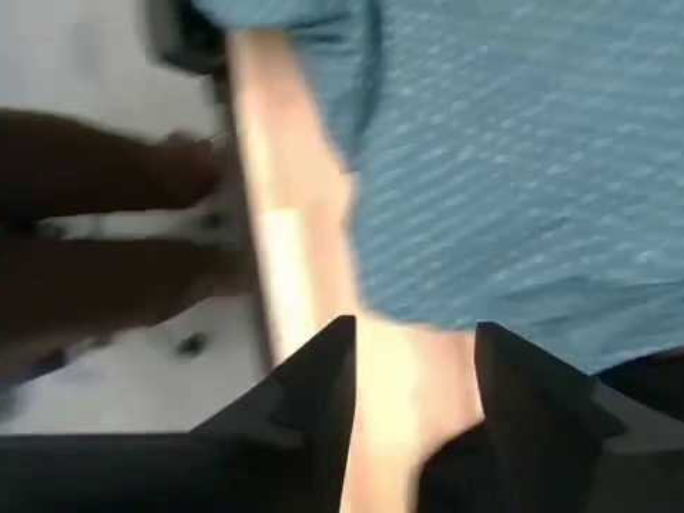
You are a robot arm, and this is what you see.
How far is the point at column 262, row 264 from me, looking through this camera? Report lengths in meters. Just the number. 0.318
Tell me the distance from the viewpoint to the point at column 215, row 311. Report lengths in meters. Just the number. 1.370
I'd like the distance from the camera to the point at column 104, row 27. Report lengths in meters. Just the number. 1.442
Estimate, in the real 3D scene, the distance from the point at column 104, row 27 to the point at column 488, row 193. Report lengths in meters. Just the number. 1.611
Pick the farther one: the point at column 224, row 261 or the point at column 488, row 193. point at column 224, row 261
